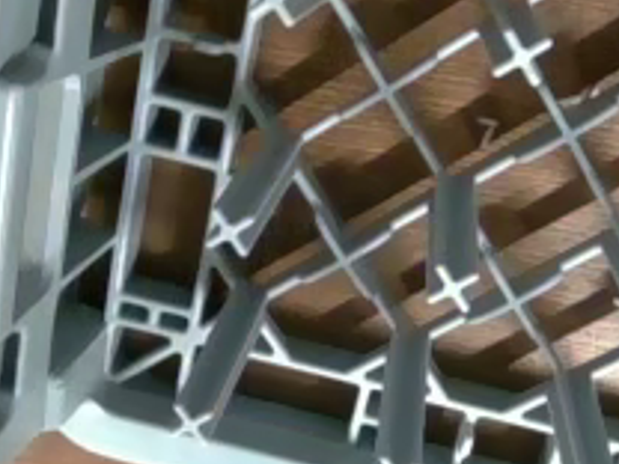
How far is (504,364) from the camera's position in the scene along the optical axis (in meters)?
0.33

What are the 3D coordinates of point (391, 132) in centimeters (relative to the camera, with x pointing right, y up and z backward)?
(2.6, 3.1, -30.4)

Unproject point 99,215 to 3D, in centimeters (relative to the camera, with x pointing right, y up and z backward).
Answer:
(-6.7, 0.5, -31.1)

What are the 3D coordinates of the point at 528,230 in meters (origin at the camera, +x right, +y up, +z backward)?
(0.070, 0.000, -0.310)

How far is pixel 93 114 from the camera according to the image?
0.29 m

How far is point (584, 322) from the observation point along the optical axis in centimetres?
31.7

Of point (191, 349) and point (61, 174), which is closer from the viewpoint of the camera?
point (61, 174)

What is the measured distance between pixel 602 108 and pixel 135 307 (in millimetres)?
160

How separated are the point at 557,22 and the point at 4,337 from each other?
18.0cm

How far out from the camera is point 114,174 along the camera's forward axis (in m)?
0.31

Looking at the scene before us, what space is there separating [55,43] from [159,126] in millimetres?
78

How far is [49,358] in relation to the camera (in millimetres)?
277

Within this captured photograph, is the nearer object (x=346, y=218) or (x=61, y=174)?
(x=61, y=174)

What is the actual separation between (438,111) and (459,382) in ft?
0.30

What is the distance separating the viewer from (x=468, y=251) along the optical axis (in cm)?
23.4

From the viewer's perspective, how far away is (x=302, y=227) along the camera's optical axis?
0.32m

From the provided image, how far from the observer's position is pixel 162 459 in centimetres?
31.8

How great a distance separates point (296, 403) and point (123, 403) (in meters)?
0.06

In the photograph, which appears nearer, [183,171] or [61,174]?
[61,174]

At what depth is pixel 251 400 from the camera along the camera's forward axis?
337mm
